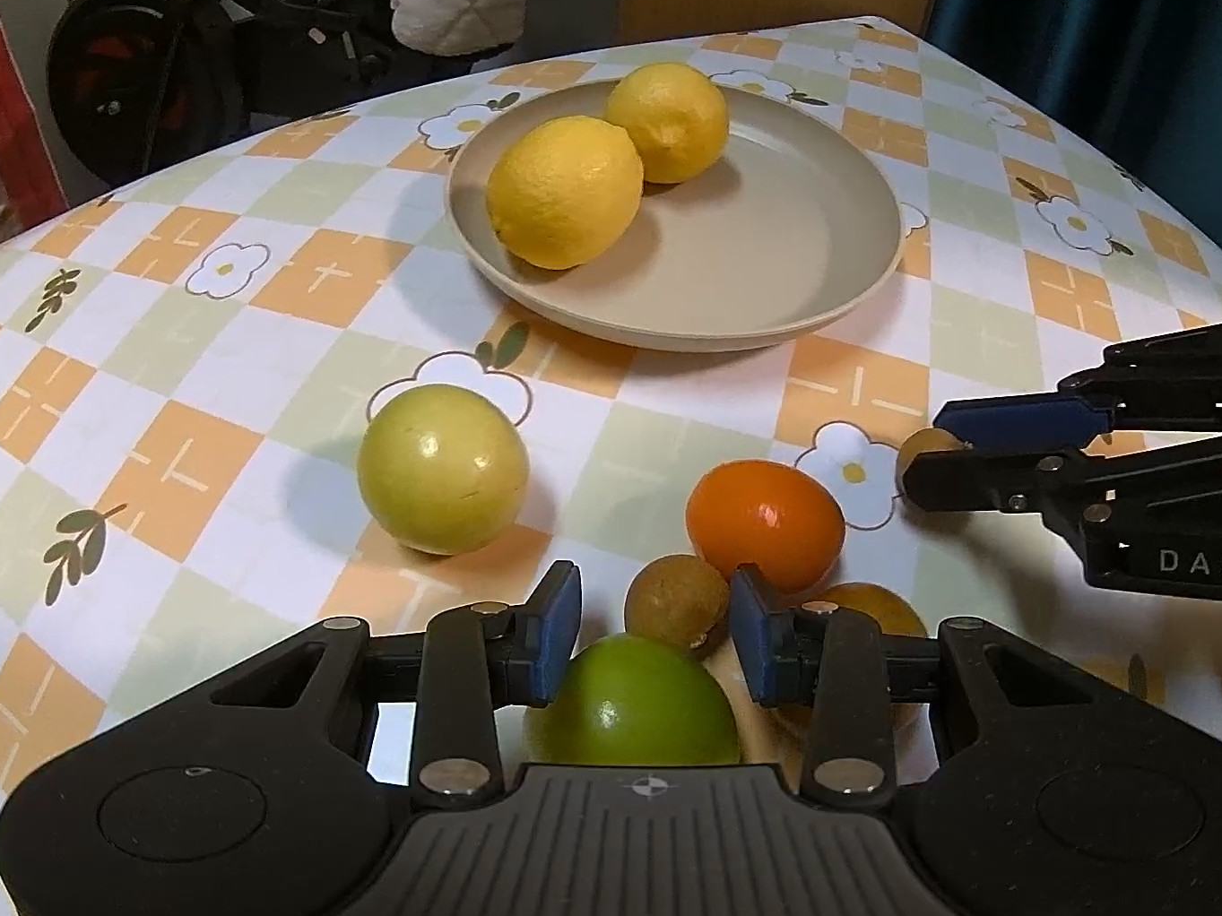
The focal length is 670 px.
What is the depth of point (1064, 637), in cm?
18.5
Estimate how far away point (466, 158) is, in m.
0.275
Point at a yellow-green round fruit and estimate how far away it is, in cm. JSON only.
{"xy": [441, 467], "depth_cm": 16.4}
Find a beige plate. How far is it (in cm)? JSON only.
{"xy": [811, 263], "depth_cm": 27.9}
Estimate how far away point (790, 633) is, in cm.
11.1
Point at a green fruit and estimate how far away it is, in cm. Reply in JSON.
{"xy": [637, 703], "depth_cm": 12.6}
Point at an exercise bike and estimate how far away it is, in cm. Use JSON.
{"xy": [157, 57], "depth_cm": 75.2}
